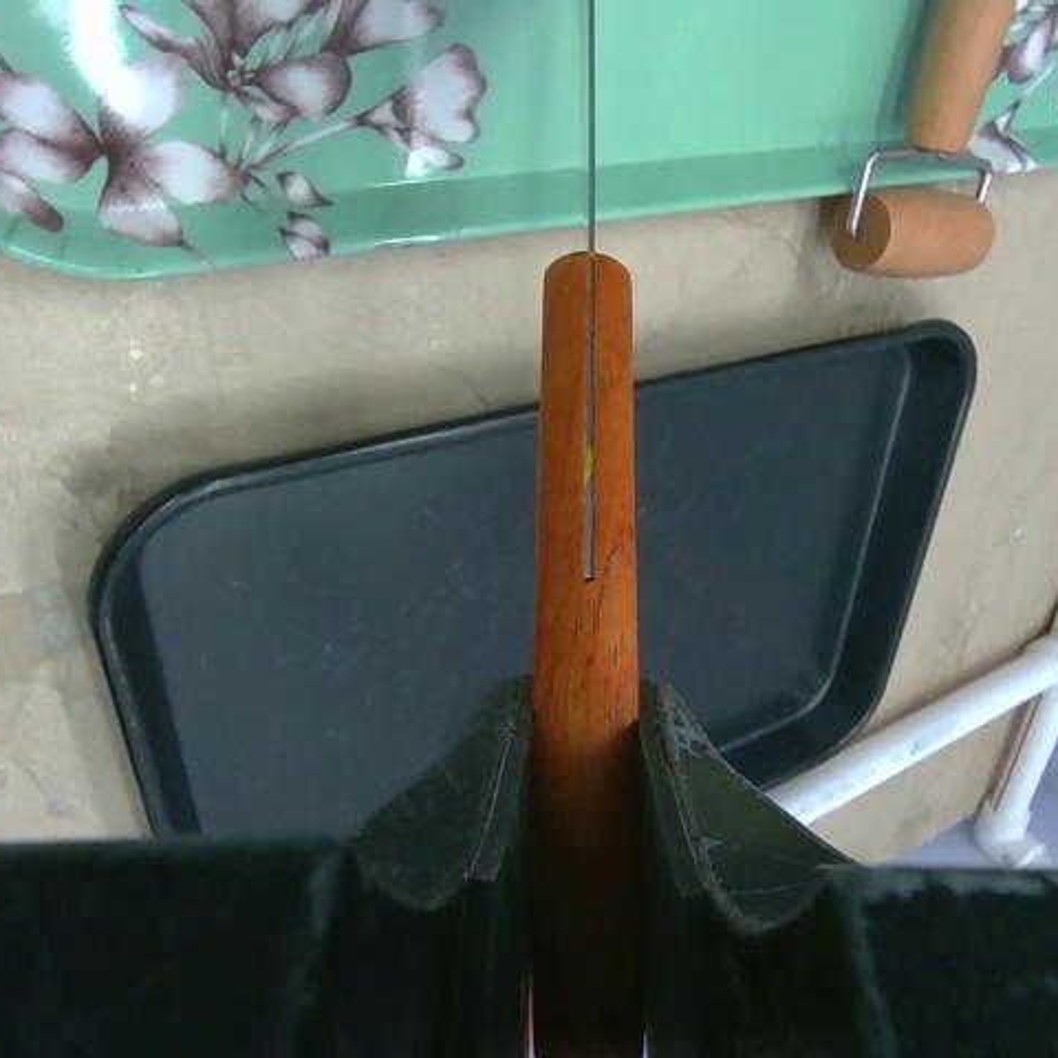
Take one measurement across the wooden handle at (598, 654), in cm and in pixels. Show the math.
Physical size ≈ 1.3 cm
Opposite edges: (534, 654), (635, 654)
Apparent size = 635 - 534 = 101 px
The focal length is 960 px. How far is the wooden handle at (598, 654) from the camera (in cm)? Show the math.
Distance from the camera = focal length * physical size / apparent size = 960 * 1.3 / 101 = 12.4 cm
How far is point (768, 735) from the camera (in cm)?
49.7
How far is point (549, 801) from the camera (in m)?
0.115
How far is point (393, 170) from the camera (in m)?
0.247
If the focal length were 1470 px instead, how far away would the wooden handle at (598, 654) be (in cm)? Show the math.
Distance from the camera = focal length * physical size / apparent size = 1470 * 1.3 / 101 = 18.9 cm
